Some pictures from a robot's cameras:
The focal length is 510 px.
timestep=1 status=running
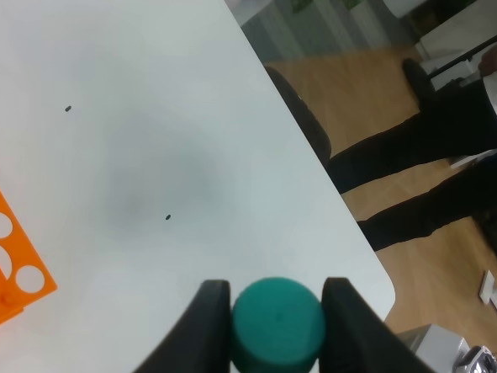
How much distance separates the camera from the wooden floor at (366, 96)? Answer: Roughly 113.5 inches.
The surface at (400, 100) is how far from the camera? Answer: Roughly 128.8 inches.
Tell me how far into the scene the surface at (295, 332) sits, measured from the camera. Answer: Roughly 4.1 inches.
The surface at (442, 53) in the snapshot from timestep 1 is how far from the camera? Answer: Roughly 159.2 inches.
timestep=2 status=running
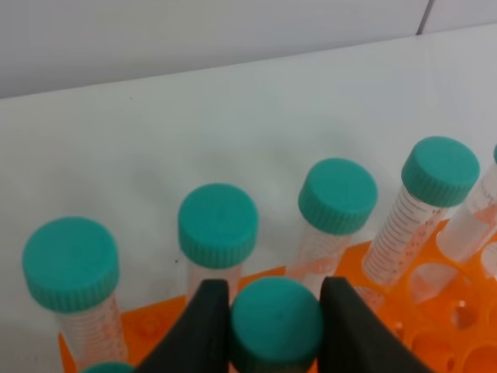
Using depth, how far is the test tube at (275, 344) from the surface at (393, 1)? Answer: Roughly 13.6 inches.
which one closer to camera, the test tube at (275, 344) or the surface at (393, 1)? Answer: The test tube at (275, 344).
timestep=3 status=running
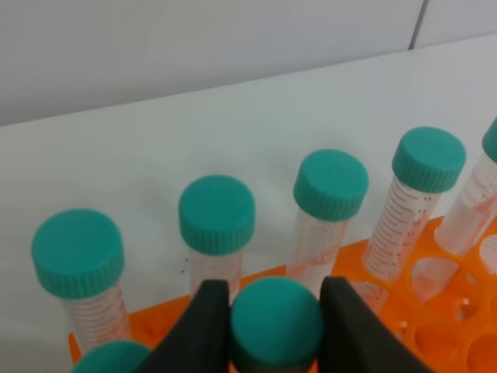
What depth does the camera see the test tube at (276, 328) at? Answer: Roughly 4.1 inches.
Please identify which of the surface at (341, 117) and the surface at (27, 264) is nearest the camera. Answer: The surface at (27, 264).
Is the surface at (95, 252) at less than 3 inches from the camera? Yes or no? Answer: No.
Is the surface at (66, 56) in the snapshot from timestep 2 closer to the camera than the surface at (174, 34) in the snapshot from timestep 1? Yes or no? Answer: Yes.
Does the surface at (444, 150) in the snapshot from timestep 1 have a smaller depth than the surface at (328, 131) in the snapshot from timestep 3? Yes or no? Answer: No.
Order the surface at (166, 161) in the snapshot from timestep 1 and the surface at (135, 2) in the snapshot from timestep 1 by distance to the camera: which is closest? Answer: The surface at (166, 161) in the snapshot from timestep 1.
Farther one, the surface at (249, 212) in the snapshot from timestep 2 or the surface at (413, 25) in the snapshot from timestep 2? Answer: The surface at (413, 25) in the snapshot from timestep 2.
